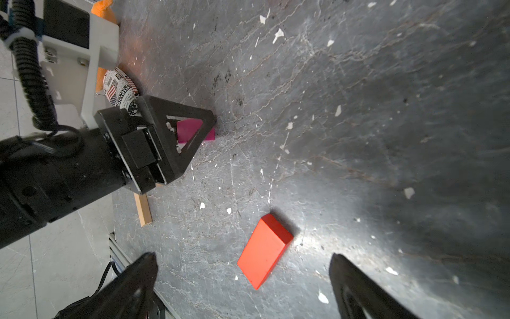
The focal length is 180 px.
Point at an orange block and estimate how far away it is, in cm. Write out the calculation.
Pixel: (270, 240)
Edge pixels: (248, 241), (277, 261)
Size in the image = √((277 − 248)² + (261 − 241)²) = 35 px
Physical size ≈ 3.1 cm
Depth = focal length × physical size / size in the image = 180 × 3.1 / 35 = 15.9 cm
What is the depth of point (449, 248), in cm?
9.4
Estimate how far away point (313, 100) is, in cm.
13.6
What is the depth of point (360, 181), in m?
0.119
